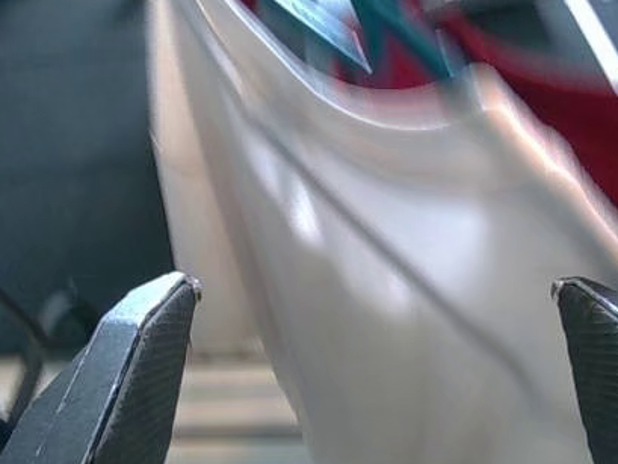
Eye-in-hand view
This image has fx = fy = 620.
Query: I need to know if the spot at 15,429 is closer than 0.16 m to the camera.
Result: Yep
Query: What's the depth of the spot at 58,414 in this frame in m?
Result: About 0.075 m
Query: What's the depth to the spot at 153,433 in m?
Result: About 0.088 m
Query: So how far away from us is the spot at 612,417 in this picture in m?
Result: About 0.087 m
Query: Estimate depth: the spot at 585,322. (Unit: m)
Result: About 0.098 m
